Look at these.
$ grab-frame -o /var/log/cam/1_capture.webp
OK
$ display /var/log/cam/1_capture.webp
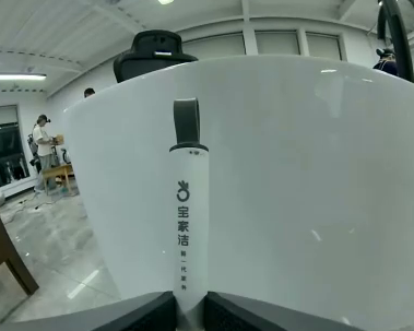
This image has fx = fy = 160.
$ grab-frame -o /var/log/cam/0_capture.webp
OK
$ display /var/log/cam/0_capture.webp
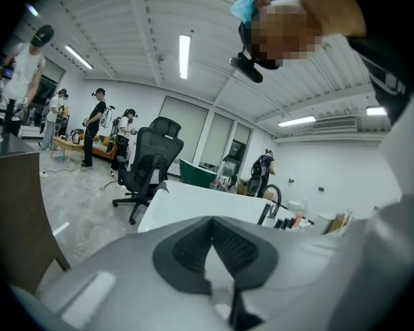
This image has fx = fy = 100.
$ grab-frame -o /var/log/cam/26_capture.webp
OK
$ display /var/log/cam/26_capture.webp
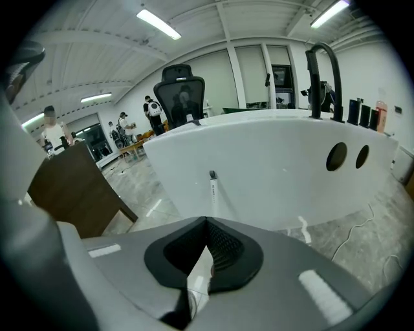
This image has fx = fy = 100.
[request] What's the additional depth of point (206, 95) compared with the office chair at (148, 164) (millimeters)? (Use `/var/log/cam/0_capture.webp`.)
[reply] Approximately 1955 millimeters
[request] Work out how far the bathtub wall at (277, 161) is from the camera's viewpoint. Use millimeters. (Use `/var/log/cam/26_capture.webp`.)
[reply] Approximately 234 millimeters
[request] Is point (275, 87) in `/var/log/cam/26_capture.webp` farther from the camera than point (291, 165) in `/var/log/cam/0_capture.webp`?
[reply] No
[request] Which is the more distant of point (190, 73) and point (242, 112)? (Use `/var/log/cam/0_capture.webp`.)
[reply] Point (242, 112)
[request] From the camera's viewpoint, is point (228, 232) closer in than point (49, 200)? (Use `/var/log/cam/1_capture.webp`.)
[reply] Yes
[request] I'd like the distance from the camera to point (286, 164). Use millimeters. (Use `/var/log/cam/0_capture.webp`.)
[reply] Approximately 3387 millimeters
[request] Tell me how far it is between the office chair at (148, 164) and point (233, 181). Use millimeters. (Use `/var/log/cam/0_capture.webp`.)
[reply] Approximately 2296 millimeters
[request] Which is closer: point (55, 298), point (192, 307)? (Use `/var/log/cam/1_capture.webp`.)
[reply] Point (192, 307)
